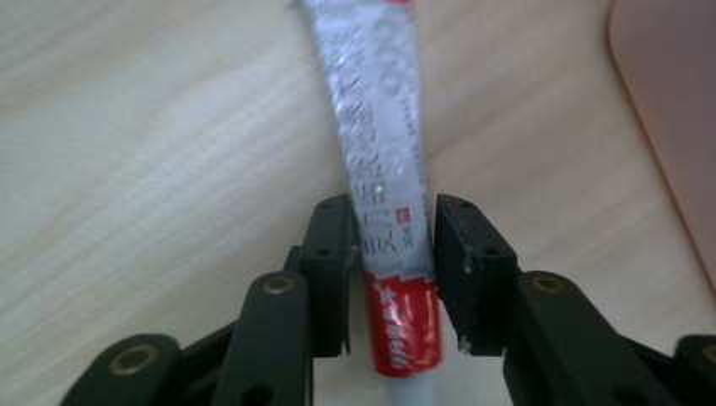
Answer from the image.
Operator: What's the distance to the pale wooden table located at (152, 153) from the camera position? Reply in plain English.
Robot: I'd say 0.101 metres.
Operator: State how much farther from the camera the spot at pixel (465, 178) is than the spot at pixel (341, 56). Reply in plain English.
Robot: Depth difference is 0.031 metres.
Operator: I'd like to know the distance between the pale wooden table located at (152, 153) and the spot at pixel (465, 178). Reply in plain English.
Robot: Looks like 0.091 metres.
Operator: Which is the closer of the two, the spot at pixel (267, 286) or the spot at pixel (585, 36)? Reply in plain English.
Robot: The spot at pixel (267, 286) is the nearer one.
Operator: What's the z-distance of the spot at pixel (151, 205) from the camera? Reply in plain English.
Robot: About 0.103 metres from the camera.
